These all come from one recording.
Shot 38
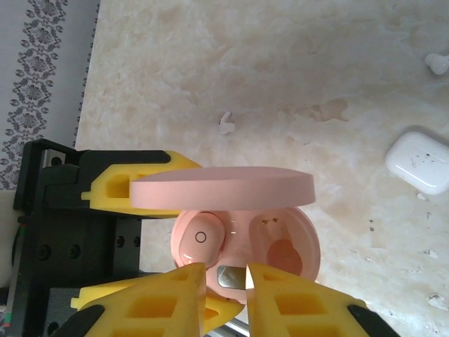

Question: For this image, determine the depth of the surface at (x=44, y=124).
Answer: approximately 600 mm

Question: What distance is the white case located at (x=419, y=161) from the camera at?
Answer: approximately 252 mm

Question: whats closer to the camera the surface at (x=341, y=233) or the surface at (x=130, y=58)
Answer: the surface at (x=341, y=233)

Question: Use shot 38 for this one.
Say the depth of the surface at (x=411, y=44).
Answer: approximately 282 mm

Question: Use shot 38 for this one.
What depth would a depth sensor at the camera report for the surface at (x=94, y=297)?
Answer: approximately 104 mm

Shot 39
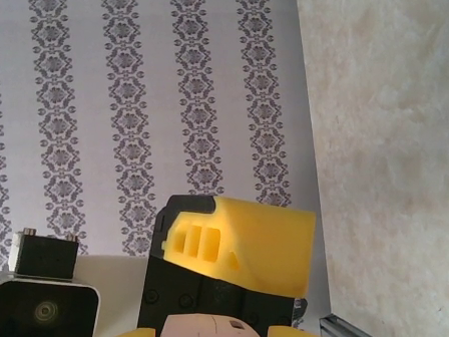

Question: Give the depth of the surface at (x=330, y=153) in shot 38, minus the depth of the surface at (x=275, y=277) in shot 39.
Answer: 209 mm

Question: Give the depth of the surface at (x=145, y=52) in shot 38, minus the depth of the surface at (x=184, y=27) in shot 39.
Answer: -311 mm

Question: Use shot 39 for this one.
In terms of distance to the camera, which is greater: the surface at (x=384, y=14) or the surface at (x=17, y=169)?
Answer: the surface at (x=17, y=169)

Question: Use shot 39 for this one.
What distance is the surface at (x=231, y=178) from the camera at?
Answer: approximately 788 mm

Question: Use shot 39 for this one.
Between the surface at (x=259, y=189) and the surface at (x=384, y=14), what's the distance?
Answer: approximately 397 mm

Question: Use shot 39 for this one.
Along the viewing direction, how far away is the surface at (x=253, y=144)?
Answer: approximately 802 mm

